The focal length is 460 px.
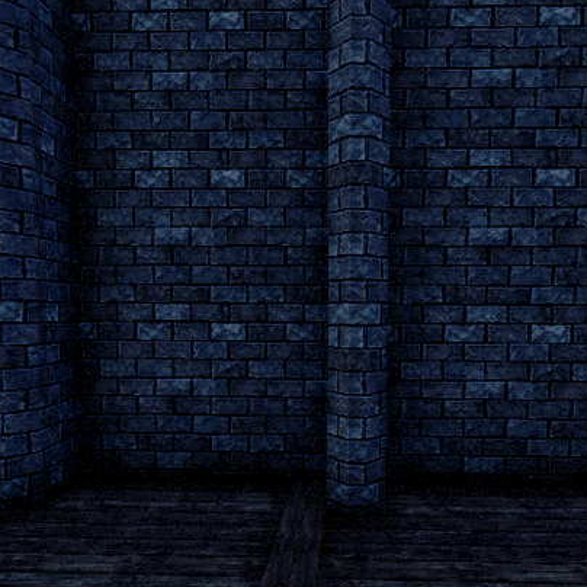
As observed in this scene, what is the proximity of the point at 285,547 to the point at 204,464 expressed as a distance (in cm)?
177

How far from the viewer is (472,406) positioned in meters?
4.36

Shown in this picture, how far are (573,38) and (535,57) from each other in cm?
39

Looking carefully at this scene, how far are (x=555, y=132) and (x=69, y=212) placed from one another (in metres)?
4.74

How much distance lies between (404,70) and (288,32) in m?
1.18

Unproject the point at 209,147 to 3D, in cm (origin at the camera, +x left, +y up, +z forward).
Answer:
(79, 140, 480)

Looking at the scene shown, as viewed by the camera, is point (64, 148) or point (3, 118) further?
point (64, 148)

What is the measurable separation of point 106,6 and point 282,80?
1855 millimetres

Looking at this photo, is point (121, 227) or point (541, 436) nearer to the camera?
point (541, 436)

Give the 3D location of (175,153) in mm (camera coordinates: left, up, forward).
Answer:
(1129, 1343, 4839)

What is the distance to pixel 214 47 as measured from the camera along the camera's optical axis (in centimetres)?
483

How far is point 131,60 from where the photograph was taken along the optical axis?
493 cm

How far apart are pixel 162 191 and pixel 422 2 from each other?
3.08 metres

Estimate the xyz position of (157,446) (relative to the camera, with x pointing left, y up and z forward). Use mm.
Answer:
(1359, -1580, 4753)

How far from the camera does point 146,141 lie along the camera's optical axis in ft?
16.0

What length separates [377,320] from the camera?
378 cm

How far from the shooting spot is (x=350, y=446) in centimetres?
369

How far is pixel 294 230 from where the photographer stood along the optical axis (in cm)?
466

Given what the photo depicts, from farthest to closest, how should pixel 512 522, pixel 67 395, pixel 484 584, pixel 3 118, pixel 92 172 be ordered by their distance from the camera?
pixel 92 172
pixel 67 395
pixel 3 118
pixel 512 522
pixel 484 584

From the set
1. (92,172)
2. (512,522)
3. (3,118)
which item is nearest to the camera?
(512,522)

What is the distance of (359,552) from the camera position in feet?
10.1

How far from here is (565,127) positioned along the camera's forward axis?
4369 millimetres
